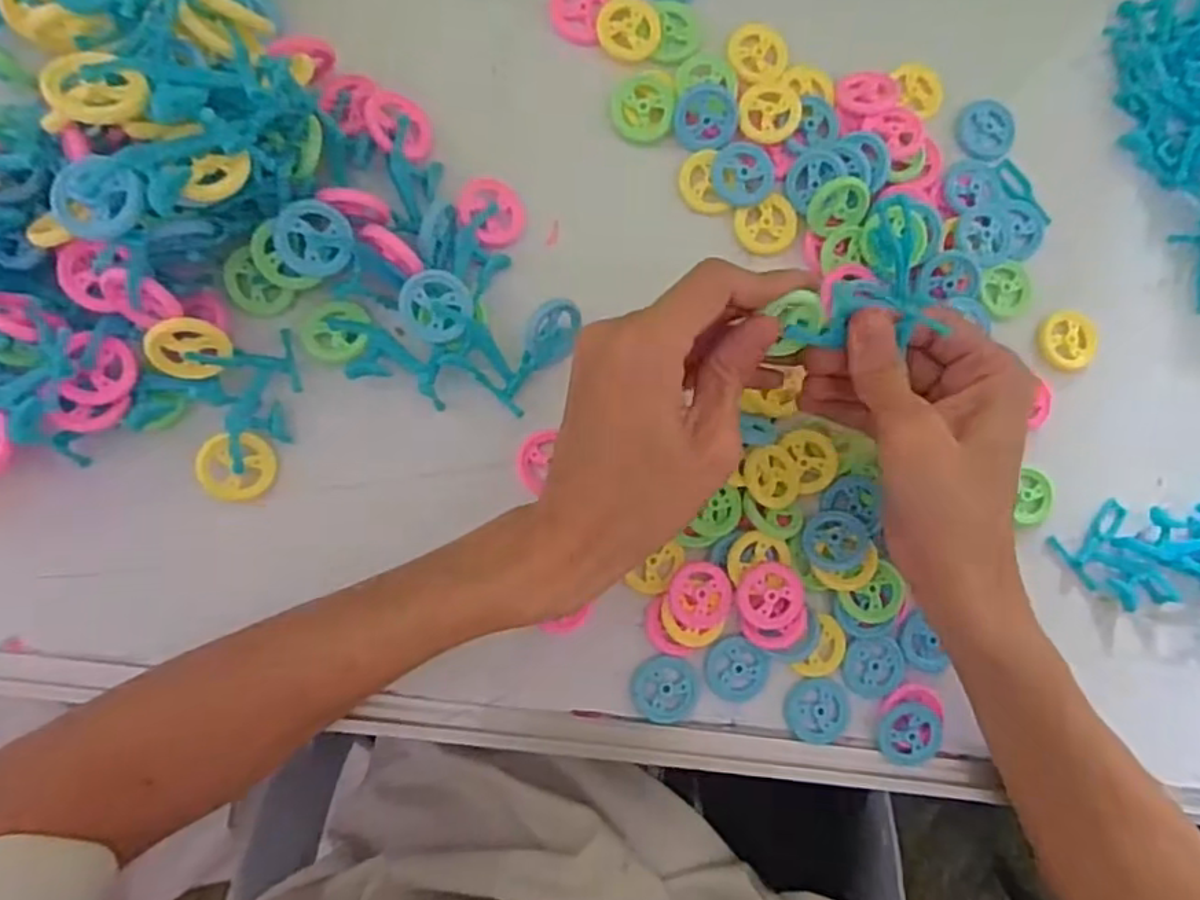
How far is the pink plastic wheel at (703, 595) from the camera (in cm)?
34.8
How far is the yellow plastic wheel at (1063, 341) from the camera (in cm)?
38.2
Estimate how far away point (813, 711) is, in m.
0.353
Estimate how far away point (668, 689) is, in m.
0.347
